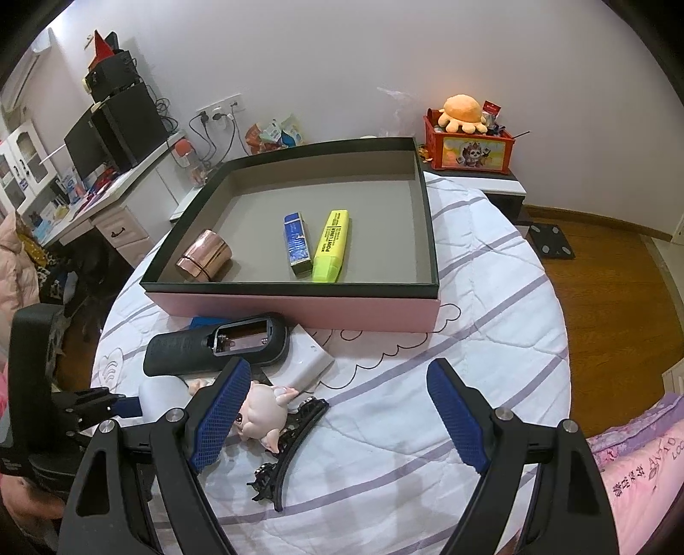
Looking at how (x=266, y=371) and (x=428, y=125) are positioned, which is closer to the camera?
(x=266, y=371)

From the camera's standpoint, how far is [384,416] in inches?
6.64

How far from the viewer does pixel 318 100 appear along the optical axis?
0.886m

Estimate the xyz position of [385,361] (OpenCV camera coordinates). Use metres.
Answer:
(0.037, 0.052, 0.193)

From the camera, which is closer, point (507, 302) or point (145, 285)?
point (507, 302)

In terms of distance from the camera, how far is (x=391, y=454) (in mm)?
151

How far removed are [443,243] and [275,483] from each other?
0.257 m

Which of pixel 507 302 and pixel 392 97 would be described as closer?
pixel 507 302

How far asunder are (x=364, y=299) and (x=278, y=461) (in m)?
0.130

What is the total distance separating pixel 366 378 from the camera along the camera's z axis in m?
0.189

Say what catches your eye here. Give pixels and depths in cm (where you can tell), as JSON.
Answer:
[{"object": "red crate", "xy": [470, 150], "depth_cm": 77.7}, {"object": "black hair clip", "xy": [295, 444], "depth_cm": 16.1}, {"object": "desk", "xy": [107, 200]}, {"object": "white block", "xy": [308, 362], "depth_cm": 18.6}]

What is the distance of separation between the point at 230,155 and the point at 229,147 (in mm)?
53

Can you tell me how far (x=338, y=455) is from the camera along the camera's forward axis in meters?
0.157

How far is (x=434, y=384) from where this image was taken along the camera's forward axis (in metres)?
0.105

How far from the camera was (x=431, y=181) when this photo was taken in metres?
0.313

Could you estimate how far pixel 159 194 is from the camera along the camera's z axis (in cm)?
92.2

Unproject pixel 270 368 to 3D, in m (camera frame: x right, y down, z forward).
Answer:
(-0.051, 0.058, 0.191)

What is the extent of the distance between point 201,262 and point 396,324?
0.651 ft
